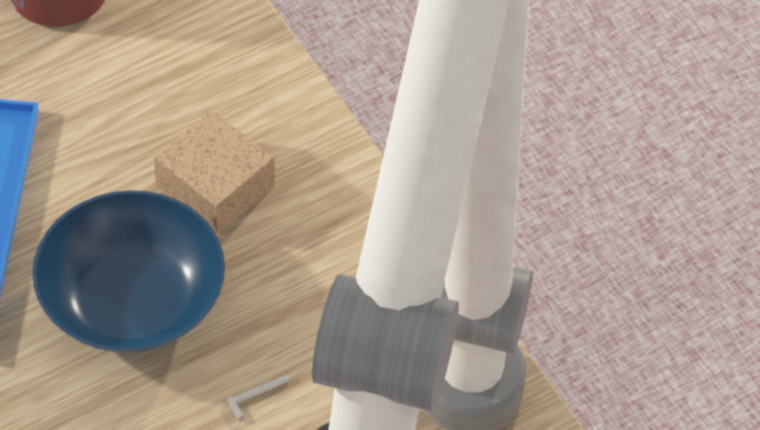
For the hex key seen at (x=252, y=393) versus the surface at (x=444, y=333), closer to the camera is the surface at (x=444, y=333).
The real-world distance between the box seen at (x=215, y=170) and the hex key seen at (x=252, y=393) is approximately 0.18 m.
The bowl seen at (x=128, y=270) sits 2.11 m from the camera.
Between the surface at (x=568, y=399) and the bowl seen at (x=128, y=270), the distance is 0.78 m.
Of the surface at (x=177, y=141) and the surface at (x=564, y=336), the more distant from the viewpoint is the surface at (x=564, y=336).
